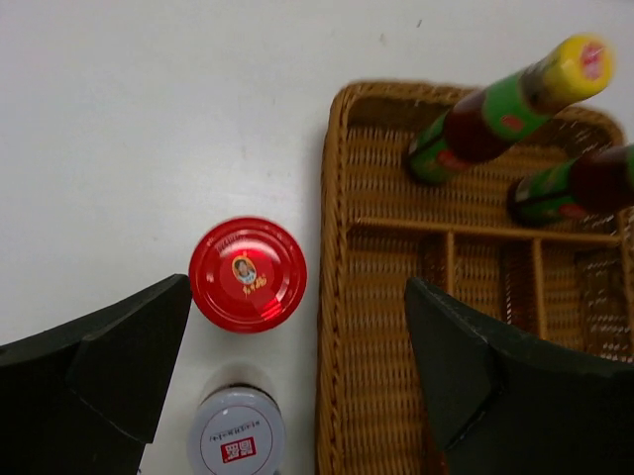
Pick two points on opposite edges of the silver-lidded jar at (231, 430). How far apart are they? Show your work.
Actual size: about 5.8 cm
Endpoints: (190, 430), (284, 430)
Size in pixels = 284 - 190 = 94 px
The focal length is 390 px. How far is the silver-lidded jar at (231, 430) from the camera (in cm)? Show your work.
Depth = focal length * actual size / size in pixels = 390 * 5.8 / 94 = 24.1 cm
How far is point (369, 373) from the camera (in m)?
0.349
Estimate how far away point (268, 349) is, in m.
0.341
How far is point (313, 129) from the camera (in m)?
0.378
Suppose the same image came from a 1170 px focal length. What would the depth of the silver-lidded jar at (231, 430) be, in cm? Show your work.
Depth = focal length * actual size / size in pixels = 1170 * 5.8 / 94 = 72.2 cm
